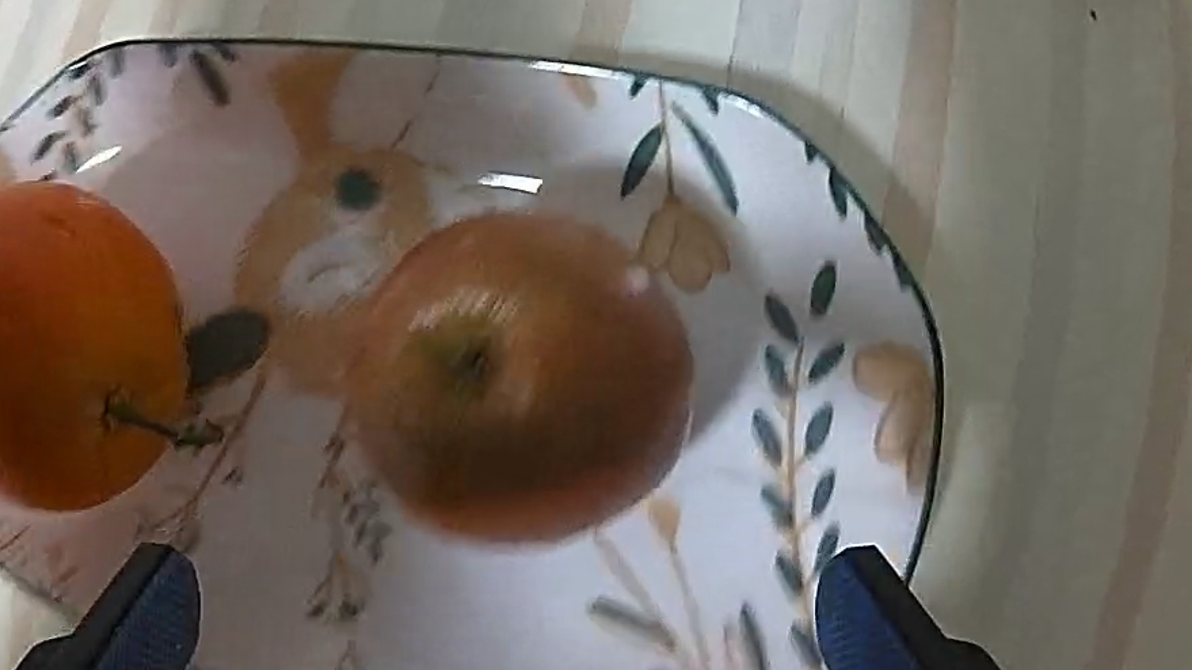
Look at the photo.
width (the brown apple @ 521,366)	6 cm.
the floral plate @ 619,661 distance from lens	18 cm.
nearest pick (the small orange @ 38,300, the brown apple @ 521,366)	The brown apple.
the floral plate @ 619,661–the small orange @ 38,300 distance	15 cm.
